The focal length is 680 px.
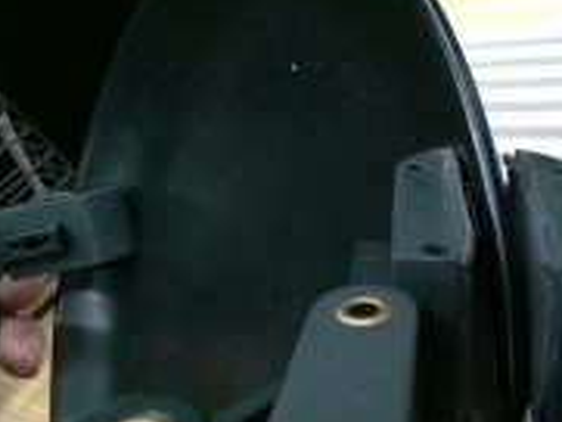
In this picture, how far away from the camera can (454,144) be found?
0.374 ft

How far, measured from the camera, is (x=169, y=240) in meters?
0.231

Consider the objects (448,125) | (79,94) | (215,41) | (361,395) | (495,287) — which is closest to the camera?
(361,395)

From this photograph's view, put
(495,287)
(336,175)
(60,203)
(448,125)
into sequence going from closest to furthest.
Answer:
(495,287)
(448,125)
(336,175)
(60,203)

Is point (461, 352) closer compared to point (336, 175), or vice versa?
point (461, 352)

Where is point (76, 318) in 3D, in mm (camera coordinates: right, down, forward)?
(-68, 37, 253)

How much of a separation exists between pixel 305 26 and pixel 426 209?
0.324 feet

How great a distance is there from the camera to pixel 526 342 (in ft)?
0.281

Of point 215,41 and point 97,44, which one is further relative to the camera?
point 97,44

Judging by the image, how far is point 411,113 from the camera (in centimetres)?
13.9

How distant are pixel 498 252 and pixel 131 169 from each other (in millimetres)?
171

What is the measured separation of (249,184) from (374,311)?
0.127 metres

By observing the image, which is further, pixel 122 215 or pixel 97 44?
pixel 97 44

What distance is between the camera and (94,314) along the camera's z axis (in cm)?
25.0

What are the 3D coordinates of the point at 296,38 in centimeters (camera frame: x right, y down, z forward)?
(0.5, -4.5, 17.8)

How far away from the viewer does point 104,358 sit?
246 mm

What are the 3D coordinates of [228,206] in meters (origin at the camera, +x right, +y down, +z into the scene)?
(-0.014, -0.001, 0.207)

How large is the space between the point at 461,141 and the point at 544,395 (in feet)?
0.156

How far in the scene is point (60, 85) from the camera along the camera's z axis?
1286mm

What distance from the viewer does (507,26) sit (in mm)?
444

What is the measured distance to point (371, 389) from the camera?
6.1 cm

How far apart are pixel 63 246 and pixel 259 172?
0.251 ft

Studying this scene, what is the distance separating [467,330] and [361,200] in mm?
86
